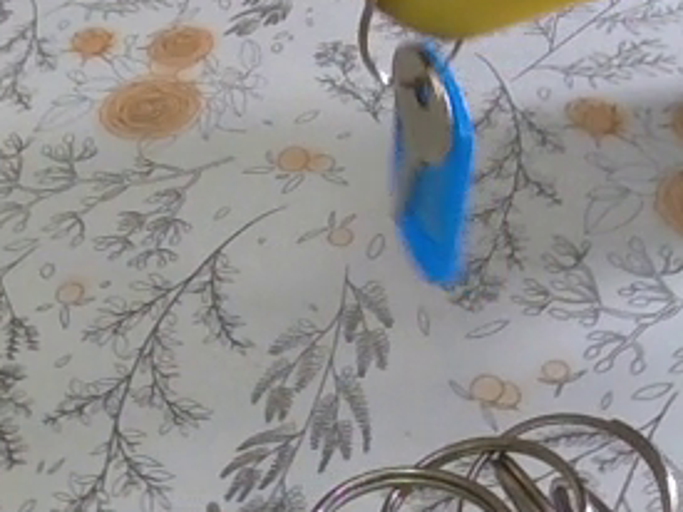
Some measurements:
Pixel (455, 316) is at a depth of 295 millimetres.
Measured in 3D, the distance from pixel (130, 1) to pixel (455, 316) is 223 millimetres.
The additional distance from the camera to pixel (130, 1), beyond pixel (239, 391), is 149 millimetres.
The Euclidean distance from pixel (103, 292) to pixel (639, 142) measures 189 millimetres.
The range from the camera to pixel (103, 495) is 252 millimetres.
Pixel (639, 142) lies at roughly 349 millimetres from the camera.
